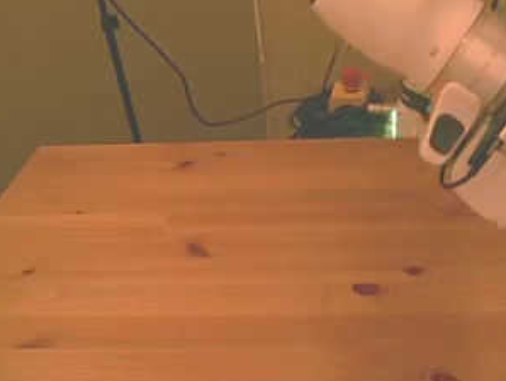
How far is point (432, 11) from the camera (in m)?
0.510
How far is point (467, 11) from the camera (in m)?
0.515
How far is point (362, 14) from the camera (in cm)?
51.5
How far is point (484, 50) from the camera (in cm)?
50.8
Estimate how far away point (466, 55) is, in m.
0.509
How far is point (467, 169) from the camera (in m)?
0.550
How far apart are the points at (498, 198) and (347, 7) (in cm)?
19.7
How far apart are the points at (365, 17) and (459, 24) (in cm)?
7.1
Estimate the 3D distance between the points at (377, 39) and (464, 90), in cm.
7.8
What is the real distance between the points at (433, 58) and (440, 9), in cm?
3.7
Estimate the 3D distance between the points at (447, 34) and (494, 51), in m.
0.038
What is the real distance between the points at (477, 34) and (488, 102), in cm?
5.2
